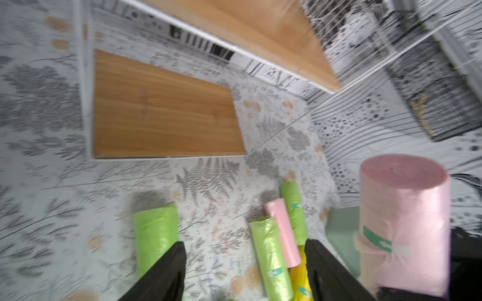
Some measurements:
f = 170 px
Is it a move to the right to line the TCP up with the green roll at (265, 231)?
Yes.
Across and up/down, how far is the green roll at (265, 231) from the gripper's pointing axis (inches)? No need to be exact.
Right by 2 inches / down by 8 inches.
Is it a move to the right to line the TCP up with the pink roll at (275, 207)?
Yes.
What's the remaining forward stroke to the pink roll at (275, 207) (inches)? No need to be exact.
9 inches.
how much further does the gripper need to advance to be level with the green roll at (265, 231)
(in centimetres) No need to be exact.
17 centimetres.
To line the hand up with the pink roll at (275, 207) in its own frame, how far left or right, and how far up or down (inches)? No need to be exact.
Right by 3 inches / down by 8 inches.
